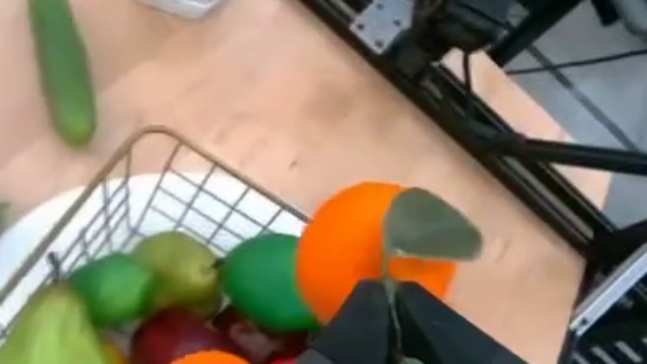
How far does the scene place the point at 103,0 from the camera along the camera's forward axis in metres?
0.53

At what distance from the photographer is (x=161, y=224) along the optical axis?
46.1 centimetres

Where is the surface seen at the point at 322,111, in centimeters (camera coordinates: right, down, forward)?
(0.0, -7.8, 59.3)

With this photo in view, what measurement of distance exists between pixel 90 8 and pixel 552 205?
0.59m

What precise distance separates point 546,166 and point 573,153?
0.316 feet

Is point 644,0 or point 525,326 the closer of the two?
point 525,326

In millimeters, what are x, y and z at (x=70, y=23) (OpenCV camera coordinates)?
(-222, -138, 471)

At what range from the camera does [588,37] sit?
8.399 ft

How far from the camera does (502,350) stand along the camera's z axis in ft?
0.23

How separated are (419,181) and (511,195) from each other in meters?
0.15

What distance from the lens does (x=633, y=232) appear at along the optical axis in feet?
2.08

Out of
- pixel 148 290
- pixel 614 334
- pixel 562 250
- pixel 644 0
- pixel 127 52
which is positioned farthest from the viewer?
pixel 644 0

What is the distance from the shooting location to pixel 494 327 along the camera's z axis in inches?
22.64

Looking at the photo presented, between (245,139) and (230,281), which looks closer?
(230,281)

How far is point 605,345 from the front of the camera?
2.503 feet

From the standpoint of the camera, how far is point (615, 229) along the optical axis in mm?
694

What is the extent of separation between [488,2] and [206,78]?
306mm
